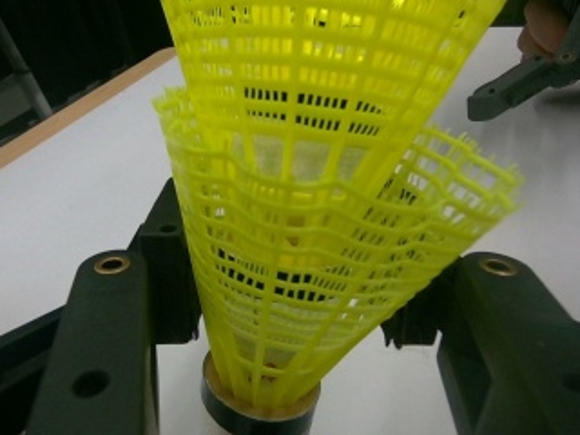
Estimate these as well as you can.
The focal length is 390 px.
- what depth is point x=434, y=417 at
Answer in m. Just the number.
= 0.162
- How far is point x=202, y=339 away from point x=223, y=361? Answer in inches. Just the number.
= 4.9
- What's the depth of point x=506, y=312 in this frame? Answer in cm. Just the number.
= 6.8
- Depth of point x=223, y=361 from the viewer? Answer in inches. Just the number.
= 3.2
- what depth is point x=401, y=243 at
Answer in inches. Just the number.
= 2.5
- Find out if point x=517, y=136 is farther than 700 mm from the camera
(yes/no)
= No.
